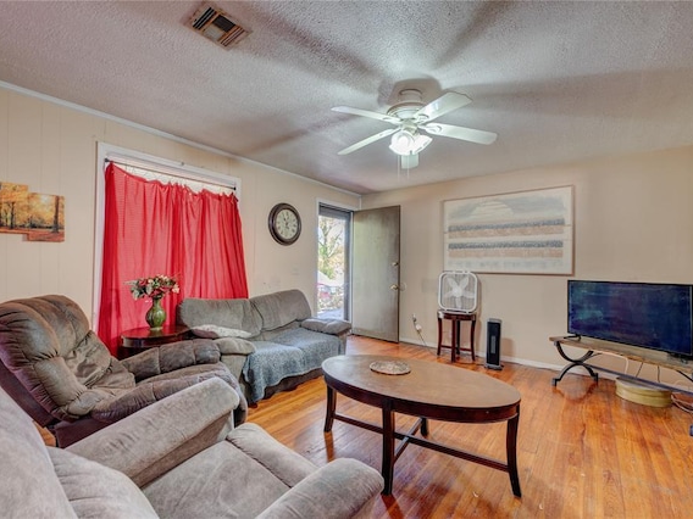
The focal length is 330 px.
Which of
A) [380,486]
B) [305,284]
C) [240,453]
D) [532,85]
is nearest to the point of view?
[380,486]

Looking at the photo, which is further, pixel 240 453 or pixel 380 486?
pixel 240 453

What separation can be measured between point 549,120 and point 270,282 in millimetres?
3294

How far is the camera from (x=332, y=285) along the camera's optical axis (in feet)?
18.0

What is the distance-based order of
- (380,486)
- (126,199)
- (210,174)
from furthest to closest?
(210,174) → (126,199) → (380,486)

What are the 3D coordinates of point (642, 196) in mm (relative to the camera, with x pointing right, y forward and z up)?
(3046, 3341, 647)

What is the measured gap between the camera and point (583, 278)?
363 centimetres

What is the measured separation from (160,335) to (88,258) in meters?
0.87

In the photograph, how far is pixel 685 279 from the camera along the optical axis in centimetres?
312

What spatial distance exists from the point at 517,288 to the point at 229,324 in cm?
339

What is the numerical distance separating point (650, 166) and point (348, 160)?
3105 mm

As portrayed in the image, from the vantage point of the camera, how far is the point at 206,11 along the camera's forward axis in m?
1.56

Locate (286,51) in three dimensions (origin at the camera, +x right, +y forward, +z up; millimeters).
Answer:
(-342, 1849, 1176)

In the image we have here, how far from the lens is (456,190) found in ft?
14.9

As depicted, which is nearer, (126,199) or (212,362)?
(212,362)

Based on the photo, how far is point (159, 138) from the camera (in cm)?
306

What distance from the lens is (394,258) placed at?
16.3 ft

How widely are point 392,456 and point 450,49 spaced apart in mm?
2238

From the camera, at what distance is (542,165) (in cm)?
382

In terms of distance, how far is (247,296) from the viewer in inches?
145

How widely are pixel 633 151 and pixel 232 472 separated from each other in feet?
14.3

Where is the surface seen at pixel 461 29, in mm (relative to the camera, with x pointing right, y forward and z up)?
(583, 1648, 1163)

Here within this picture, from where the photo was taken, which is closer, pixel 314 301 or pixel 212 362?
pixel 212 362
